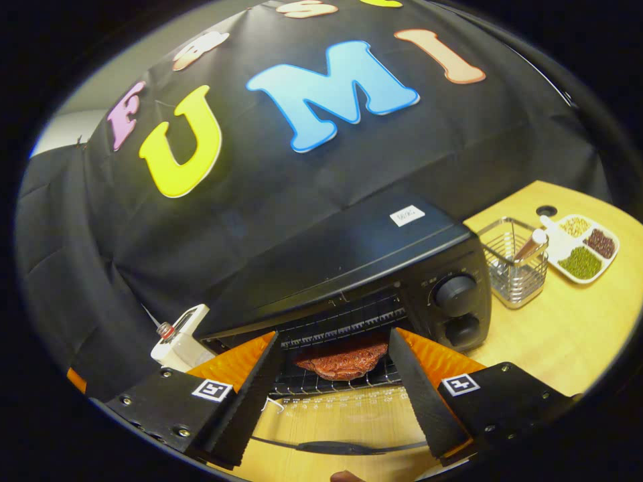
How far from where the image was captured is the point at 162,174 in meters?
0.467

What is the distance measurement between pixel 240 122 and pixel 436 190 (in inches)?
19.69

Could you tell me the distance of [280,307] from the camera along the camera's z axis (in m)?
0.167

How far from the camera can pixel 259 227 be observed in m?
0.528

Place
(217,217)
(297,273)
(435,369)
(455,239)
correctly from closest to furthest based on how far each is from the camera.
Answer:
(435,369) < (455,239) < (297,273) < (217,217)

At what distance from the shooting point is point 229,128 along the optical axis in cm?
42.6

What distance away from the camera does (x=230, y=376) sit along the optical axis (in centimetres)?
7.8

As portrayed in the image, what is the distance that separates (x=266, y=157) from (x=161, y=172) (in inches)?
13.50

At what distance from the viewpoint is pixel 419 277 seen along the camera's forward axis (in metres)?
0.138

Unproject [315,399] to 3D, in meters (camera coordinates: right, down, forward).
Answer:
(-0.012, 0.257, 0.228)

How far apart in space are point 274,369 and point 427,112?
22.45 inches

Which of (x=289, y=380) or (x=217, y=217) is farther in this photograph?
(x=217, y=217)

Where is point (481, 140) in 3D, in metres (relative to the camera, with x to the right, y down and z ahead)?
(0.392, -0.287, 0.363)

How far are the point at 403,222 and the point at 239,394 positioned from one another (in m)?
0.198

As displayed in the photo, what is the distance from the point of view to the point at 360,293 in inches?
5.65

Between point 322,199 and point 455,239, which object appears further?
point 322,199

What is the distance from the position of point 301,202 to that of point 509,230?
47.2 cm

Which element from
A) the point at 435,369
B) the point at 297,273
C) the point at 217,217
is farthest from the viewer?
the point at 217,217

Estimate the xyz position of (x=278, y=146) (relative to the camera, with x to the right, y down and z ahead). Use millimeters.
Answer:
(-99, -244, 441)

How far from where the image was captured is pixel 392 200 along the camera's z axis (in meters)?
0.278

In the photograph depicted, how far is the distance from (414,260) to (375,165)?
1.205 feet

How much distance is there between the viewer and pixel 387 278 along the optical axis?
0.138 m

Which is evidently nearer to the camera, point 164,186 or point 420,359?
point 420,359
